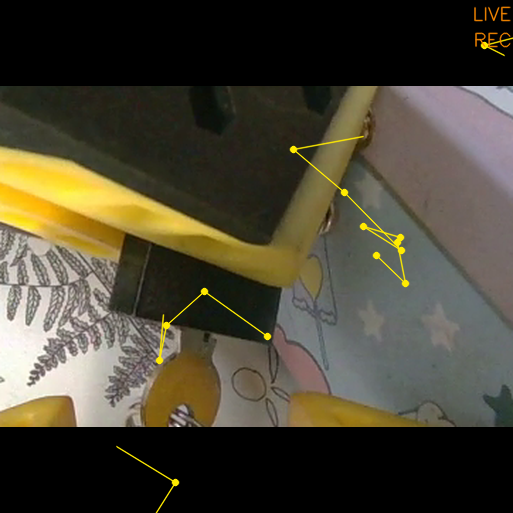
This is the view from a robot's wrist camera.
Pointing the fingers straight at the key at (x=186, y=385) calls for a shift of 0.1 centimetres to the right and 0.6 centimetres up.
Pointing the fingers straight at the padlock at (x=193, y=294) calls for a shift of 0.1 centimetres to the right and 2.6 centimetres up.
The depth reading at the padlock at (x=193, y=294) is 8.2 centimetres.
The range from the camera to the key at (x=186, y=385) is 9.3 centimetres.
